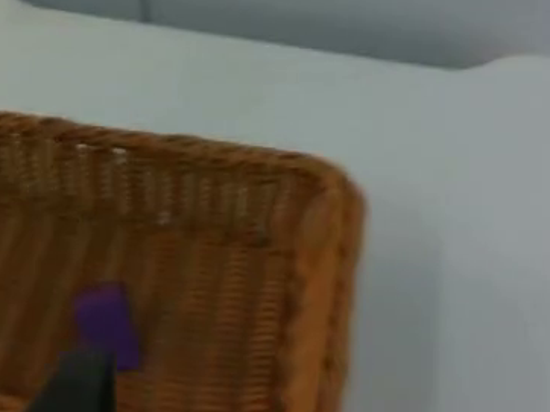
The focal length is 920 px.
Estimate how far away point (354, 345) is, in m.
0.530
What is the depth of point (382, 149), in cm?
63.2
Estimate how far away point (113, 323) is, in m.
0.523
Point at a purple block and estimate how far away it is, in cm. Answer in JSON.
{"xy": [107, 321], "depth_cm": 52.3}
